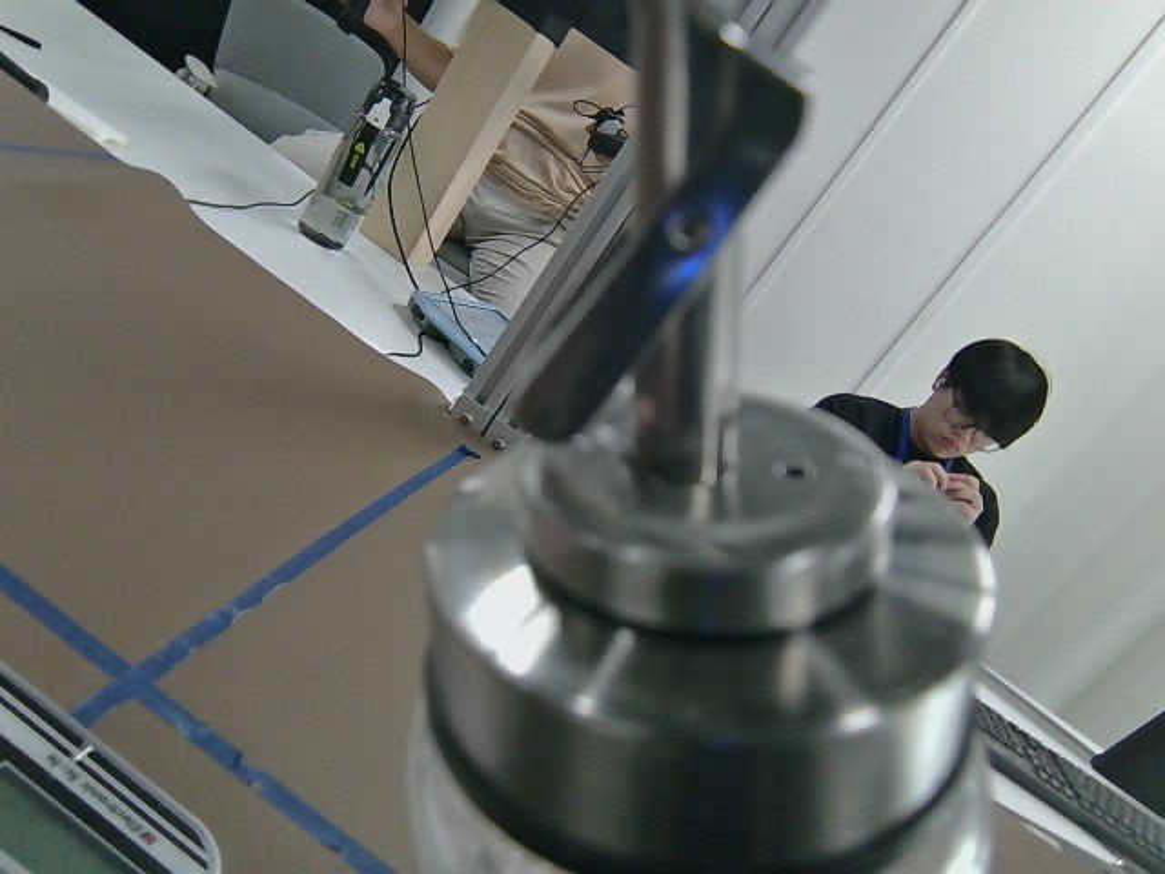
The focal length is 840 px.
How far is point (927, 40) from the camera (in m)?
2.17
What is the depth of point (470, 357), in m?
1.07
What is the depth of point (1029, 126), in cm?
219.9
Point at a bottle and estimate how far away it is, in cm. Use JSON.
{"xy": [341, 199], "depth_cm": 114.9}
